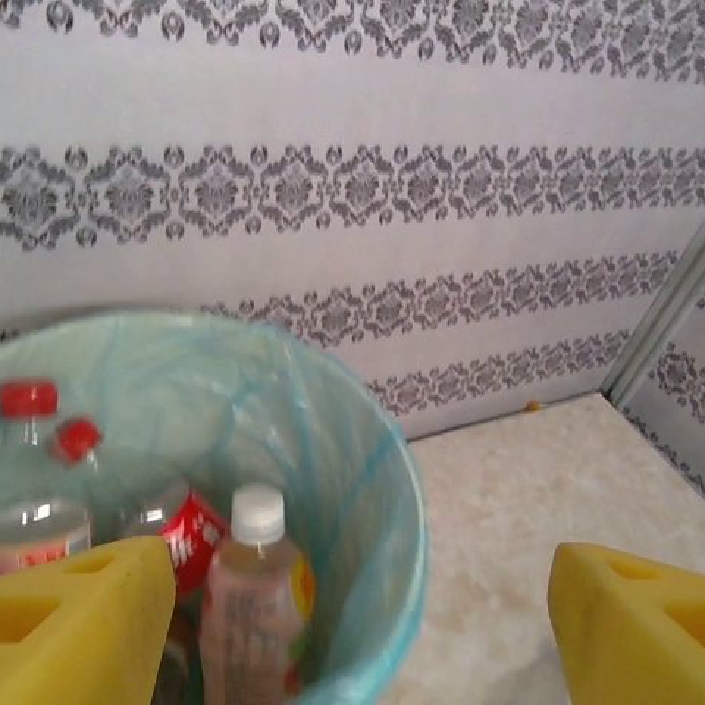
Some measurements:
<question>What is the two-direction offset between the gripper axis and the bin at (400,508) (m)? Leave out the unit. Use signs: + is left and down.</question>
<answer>(-0.020, +0.133)</answer>
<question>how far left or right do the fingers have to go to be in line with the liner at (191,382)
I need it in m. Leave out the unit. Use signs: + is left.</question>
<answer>+0.116</answer>
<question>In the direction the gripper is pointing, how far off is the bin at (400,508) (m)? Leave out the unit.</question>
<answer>0.169</answer>
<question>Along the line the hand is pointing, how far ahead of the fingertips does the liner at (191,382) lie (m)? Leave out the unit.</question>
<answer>0.275</answer>
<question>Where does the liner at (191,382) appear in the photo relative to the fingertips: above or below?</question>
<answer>above</answer>
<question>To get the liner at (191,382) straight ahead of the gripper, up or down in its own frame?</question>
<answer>down</answer>
